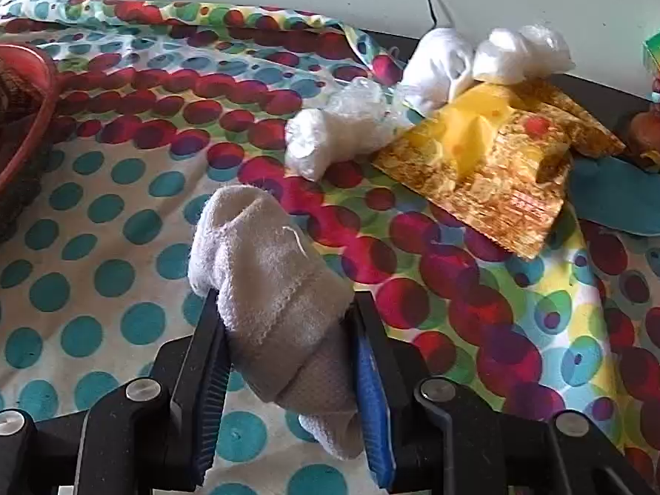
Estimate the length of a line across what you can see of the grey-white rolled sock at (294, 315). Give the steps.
Physical size ≈ 3.4 cm
Opposite edges: (236, 369), (339, 275)
Apparent size = √((339 − 236)² + (369 − 275)²) = 139 px
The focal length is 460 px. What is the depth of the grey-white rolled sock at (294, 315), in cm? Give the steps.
Distance from the camera = focal length × physical size / apparent size = 460 × 3.4 / 139 = 11.3 cm
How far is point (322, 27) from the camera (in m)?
0.367
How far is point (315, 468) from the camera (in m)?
0.165
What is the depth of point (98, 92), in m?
0.363
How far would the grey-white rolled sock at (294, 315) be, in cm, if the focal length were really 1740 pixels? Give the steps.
Distance from the camera = focal length × physical size / apparent size = 1740 × 3.4 / 139 = 42.6 cm
